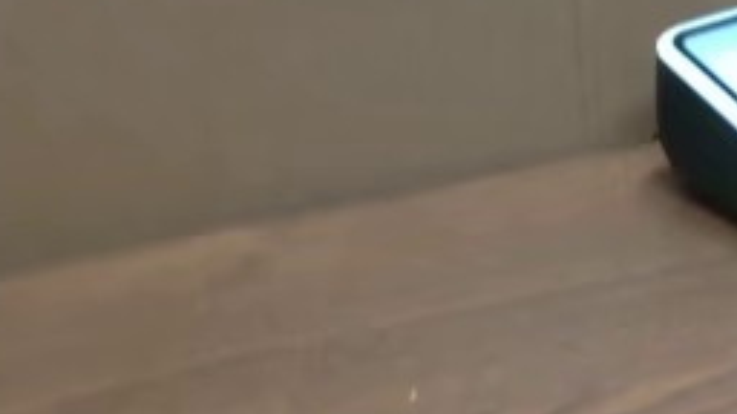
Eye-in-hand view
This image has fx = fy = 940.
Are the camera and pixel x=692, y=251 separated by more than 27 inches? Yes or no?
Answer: no
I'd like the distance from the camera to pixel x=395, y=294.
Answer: Roughly 51.4 centimetres.
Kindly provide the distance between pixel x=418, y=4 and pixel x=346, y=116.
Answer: Straight line: 8.6 centimetres.
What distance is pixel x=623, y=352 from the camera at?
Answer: Depth: 42.7 centimetres.
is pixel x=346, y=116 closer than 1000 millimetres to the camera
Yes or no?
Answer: yes
